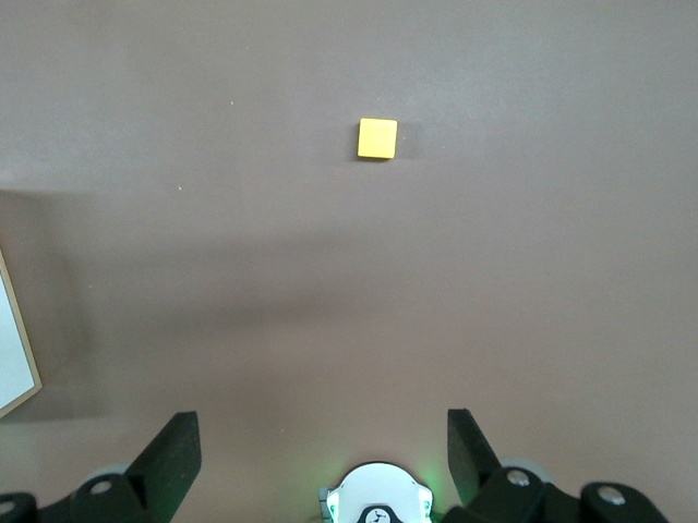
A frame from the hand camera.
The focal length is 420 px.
Tell me how wide the block is.
0.054 metres

How far is the block from where the picture was taken?
0.593 metres

